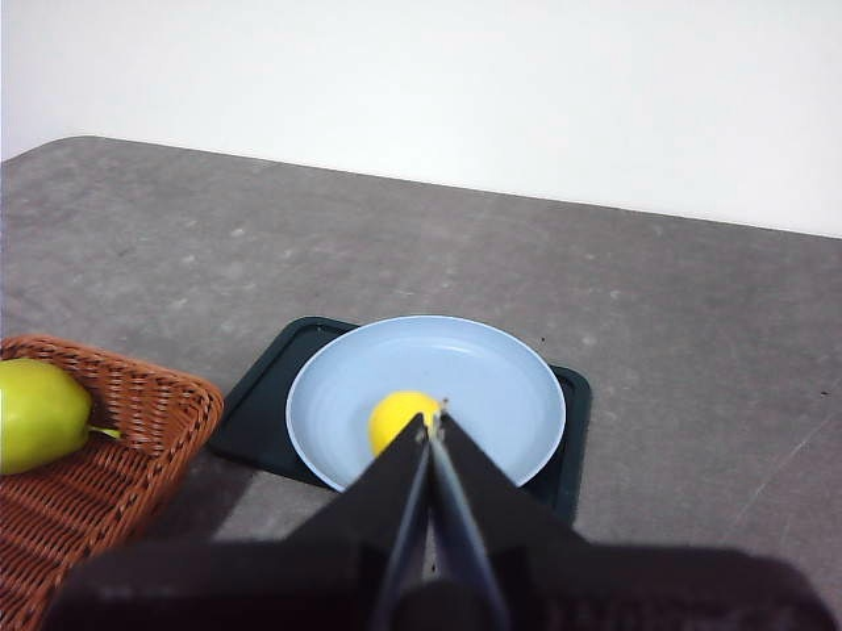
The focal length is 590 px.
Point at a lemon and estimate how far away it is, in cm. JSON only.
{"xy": [391, 420], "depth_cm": 37.9}
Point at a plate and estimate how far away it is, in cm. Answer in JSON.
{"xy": [487, 381], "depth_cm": 47.2}
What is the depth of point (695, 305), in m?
0.582
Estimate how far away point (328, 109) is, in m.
0.793
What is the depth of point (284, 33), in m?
0.750
